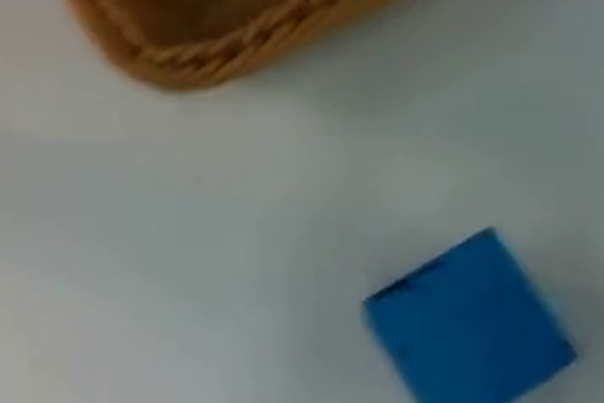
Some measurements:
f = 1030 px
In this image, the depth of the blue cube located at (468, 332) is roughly 321 mm.
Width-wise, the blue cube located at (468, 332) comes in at 50 mm.
